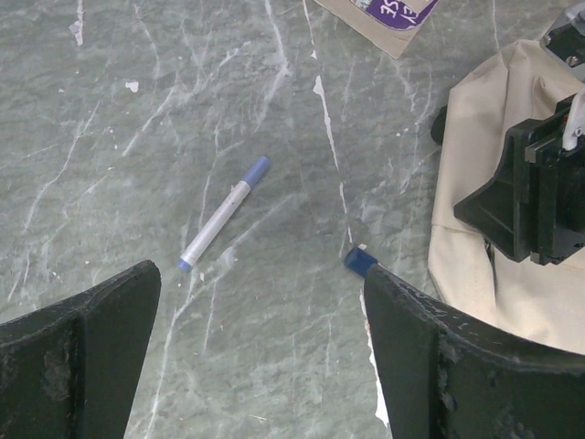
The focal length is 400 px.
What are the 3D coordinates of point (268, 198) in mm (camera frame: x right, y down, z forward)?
(-22, -19, 359)

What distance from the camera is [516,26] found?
454 mm

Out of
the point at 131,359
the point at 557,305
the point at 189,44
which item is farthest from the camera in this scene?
the point at 189,44

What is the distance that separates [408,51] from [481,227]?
0.684ft

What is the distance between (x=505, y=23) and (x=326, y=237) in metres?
0.33

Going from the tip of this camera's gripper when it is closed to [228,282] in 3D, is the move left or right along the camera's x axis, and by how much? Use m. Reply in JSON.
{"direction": "left", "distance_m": 0.043}

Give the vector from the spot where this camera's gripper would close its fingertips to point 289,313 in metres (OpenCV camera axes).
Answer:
(0.009, 0.062, 0.190)

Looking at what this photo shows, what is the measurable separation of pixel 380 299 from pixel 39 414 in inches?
3.61

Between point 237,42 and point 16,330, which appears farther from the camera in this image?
point 237,42

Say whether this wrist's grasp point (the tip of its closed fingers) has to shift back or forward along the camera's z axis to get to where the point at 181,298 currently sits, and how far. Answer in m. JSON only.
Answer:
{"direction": "forward", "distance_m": 0.178}

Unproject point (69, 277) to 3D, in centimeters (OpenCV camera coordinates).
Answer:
(-18.4, 4.8, 31.6)

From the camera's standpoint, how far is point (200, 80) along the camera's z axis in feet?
1.23

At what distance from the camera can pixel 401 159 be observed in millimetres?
391

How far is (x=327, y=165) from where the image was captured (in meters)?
0.38

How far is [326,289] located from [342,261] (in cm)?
2.9

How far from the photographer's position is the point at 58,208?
32.7cm

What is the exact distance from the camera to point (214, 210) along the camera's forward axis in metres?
0.35

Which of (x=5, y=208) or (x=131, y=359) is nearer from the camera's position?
(x=131, y=359)

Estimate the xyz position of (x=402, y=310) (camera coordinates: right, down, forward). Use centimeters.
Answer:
(2.8, 2.4, 10.3)

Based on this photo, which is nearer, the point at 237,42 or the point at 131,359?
the point at 131,359

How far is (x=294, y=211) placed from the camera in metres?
0.36

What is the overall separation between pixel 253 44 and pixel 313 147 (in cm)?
12.3

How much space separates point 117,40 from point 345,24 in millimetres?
231

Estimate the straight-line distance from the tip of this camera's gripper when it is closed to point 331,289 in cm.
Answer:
21.0

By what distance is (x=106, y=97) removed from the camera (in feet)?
1.17

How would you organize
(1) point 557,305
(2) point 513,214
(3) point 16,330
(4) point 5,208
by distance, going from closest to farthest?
(3) point 16,330
(2) point 513,214
(4) point 5,208
(1) point 557,305

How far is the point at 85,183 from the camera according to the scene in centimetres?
33.5
